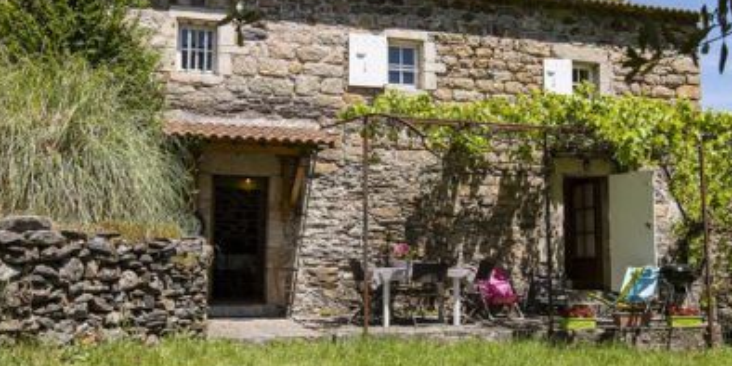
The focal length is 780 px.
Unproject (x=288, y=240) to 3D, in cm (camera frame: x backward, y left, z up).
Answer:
(-1010, 99, -74)

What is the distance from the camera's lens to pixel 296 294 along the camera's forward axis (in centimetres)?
973

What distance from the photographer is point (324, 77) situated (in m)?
10.5

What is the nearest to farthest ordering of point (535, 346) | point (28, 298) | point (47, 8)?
1. point (28, 298)
2. point (535, 346)
3. point (47, 8)

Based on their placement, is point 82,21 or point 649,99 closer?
point 82,21

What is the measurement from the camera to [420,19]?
10898mm

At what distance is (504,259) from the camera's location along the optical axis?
10692mm

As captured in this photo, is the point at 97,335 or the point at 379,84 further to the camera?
the point at 379,84

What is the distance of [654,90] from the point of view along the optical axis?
11.6 m

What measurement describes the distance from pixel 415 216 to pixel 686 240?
373cm

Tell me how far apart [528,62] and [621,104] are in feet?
5.59

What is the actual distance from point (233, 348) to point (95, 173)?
199cm

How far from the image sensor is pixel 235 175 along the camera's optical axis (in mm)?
10259

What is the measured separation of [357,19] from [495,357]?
571 cm

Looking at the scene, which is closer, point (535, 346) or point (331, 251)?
point (535, 346)

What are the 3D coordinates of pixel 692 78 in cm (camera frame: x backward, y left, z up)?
(-1178, -496, 158)

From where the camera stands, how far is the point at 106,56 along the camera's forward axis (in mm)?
9141

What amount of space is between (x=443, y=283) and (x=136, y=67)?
14.2 ft

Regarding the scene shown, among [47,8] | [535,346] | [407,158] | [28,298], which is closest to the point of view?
[28,298]

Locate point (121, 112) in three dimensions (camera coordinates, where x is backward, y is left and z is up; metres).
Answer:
(-7.83, 2.39, 0.69)

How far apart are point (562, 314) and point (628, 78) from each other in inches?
261

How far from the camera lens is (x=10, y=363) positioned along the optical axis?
5.33 meters

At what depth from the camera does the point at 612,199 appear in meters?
10.7
